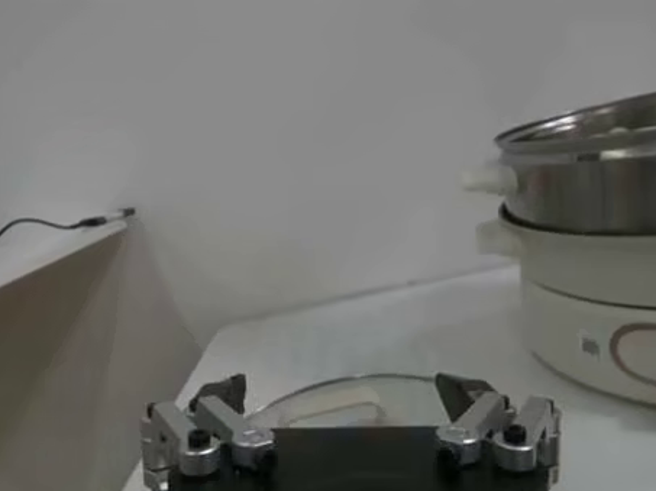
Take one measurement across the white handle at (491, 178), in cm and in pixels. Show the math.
Actual size ≈ 4.6 cm
Opposite edges: (464, 178), (516, 178)
Apparent size = 516 - 464 = 52 px
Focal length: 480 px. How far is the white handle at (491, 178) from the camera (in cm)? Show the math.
Depth = focal length · actual size / apparent size = 480 · 4.6 / 52 = 42.5 cm
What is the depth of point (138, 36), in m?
0.69
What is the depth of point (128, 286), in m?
0.79
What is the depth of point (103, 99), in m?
0.71
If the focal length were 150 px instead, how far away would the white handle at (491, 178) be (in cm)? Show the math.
Depth = focal length · actual size / apparent size = 150 · 4.6 / 52 = 13.3 cm
